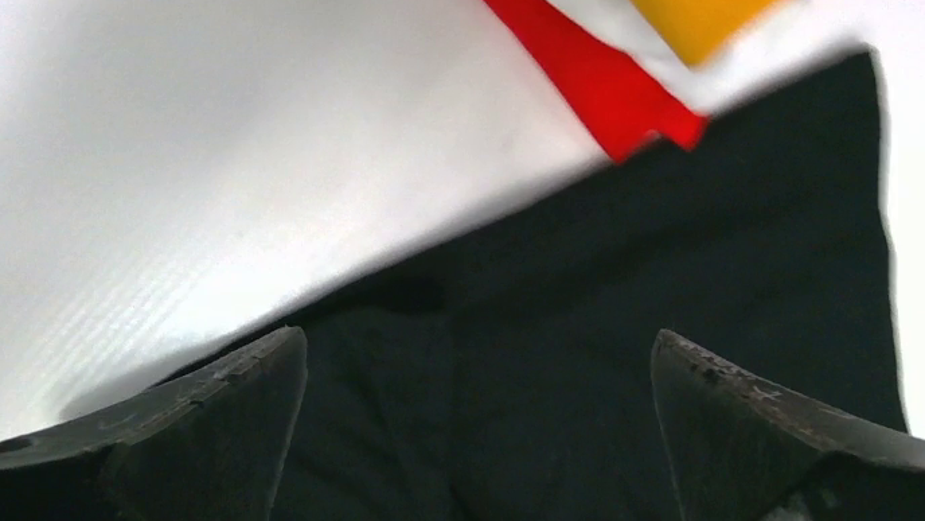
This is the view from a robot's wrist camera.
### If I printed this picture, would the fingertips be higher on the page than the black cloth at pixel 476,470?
yes

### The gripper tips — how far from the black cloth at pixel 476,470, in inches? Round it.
5 inches

